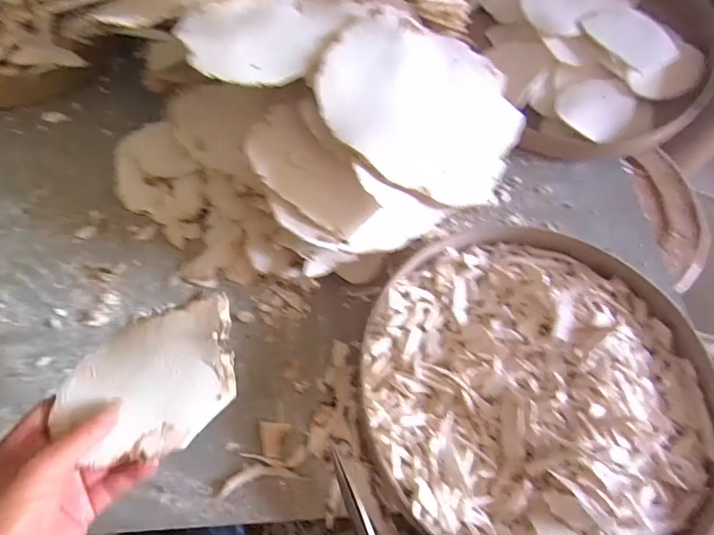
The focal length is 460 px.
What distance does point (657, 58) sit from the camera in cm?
52.9

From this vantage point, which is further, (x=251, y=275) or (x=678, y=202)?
(x=678, y=202)

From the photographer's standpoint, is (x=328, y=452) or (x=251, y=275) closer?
(x=328, y=452)

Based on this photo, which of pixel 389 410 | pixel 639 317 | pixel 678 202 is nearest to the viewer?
pixel 389 410

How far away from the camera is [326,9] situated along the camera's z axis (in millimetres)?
438

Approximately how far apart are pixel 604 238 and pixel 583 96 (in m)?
0.180

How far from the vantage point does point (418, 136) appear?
387 millimetres

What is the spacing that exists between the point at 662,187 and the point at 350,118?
0.414 m

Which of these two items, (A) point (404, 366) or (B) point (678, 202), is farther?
(B) point (678, 202)

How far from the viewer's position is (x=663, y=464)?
365 mm

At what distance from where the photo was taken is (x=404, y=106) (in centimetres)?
38.9

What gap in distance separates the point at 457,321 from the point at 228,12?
13.84 inches

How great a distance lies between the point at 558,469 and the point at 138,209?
0.458 metres

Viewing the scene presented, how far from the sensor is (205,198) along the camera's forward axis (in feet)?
1.569

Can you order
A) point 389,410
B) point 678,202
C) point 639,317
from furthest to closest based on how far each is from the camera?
point 678,202
point 639,317
point 389,410

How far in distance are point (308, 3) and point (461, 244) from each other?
28.2cm

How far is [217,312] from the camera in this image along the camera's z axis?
1.128ft

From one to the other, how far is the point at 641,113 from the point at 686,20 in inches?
4.98

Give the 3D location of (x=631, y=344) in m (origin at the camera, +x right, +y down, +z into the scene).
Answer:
(0.246, 0.069, 0.409)

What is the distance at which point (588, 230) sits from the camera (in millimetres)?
506

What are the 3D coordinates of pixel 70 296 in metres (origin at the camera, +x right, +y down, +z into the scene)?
(-0.272, 0.028, 0.433)

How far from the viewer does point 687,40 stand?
0.564 metres

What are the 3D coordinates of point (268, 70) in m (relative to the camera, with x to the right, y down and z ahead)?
(-0.075, -0.167, 0.386)
